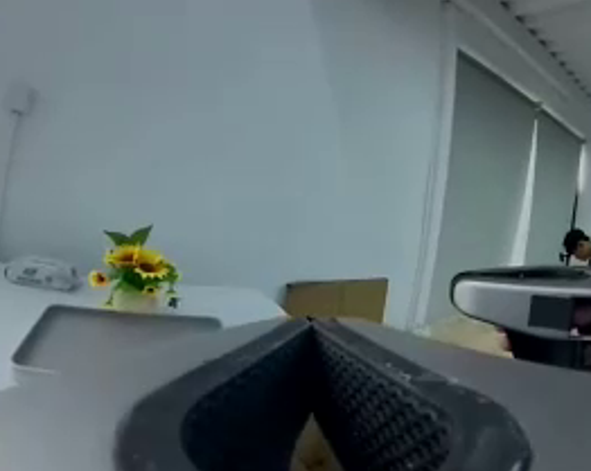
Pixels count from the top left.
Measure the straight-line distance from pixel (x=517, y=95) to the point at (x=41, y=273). Approx. 11.6 ft
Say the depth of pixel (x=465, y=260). Approx. 8.1 ft
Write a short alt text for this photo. A dark gripper points into a pale room with a potted flower arrangement and a grey tray on a white table.
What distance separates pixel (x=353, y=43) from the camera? Approx. 4.6 ft
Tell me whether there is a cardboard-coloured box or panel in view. Yes, near the wall.
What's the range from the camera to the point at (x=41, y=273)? Approx. 2.6 ft
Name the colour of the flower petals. The flower petals are mostly yellow.
